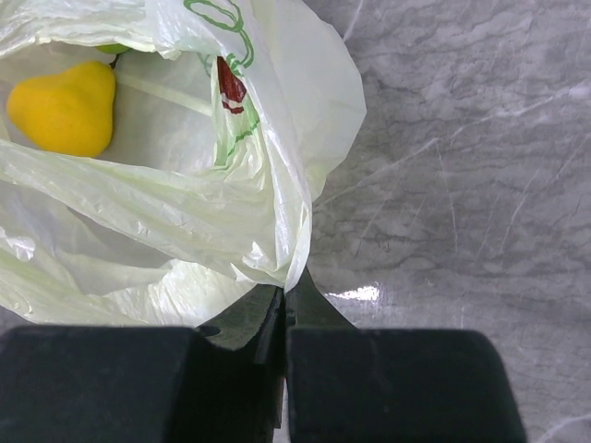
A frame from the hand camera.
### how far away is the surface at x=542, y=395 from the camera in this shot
198 mm

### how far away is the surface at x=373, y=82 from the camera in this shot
230 mm

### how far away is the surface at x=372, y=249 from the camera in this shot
235 mm

